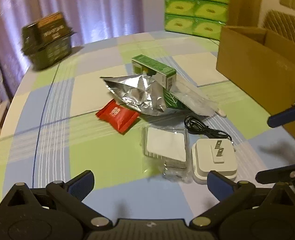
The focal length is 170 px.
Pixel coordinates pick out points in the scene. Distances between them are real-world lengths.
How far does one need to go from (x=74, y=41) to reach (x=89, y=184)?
1523 mm

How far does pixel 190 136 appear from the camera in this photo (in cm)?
27.8

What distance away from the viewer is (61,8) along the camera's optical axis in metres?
1.072

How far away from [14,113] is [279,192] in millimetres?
507

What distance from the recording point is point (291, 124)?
0.830ft

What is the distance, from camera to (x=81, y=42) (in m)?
1.369

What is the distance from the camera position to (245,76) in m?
0.342

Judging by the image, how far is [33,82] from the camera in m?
0.452

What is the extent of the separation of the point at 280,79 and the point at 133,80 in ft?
0.936

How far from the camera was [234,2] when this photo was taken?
2.244ft

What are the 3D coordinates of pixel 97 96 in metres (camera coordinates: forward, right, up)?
(0.373, -0.110, 0.053)

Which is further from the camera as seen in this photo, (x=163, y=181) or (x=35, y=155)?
(x=35, y=155)

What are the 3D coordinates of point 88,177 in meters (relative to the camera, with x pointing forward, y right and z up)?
(0.122, -0.045, -0.043)

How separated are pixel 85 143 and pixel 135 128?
3.58 inches

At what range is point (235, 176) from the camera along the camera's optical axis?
0.683 feet

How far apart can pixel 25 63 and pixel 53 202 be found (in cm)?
163.3

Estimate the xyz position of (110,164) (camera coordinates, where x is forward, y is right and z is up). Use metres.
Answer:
(0.248, -0.056, -0.065)

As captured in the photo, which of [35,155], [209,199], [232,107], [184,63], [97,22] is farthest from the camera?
[97,22]

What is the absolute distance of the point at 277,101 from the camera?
276mm

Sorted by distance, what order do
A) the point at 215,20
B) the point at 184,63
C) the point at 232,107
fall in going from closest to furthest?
the point at 232,107, the point at 184,63, the point at 215,20

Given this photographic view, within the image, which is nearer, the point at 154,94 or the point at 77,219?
the point at 77,219

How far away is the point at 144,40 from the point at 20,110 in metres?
0.489

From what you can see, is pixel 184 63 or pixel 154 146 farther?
pixel 184 63
